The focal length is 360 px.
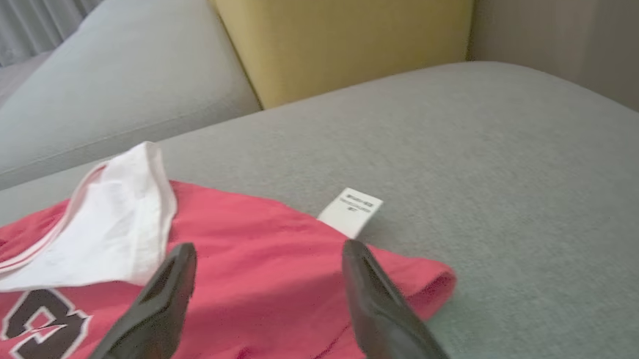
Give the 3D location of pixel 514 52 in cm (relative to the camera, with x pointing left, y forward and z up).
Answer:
(-25.4, 53.8, 16.6)

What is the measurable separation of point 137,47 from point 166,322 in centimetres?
86.0

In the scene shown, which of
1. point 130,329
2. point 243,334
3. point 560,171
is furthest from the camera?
point 560,171

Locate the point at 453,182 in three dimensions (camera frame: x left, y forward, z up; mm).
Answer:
(-91, 266, -3)

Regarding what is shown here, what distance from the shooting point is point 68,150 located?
516mm

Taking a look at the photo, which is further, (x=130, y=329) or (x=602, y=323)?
(x=602, y=323)

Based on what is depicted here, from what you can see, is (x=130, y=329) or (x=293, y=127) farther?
(x=293, y=127)

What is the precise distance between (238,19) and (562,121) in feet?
1.651

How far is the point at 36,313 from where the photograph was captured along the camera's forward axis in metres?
0.198

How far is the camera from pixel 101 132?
532 millimetres

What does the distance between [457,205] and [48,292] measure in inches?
10.76

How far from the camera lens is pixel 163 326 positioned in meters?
0.075

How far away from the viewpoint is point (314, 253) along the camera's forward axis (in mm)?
193

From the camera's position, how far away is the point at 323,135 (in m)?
0.344

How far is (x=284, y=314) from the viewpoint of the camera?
0.172m

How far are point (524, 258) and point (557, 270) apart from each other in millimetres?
16

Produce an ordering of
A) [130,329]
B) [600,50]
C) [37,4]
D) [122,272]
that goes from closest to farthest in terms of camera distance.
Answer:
[130,329] < [122,272] < [600,50] < [37,4]

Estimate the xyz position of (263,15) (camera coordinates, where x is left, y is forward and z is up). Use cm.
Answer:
(7.4, 49.2, 21.3)

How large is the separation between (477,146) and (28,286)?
0.330 m

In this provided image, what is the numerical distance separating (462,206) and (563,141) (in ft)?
0.367

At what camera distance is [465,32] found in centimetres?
57.4

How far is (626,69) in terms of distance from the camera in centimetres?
47.2

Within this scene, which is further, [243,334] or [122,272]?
[122,272]
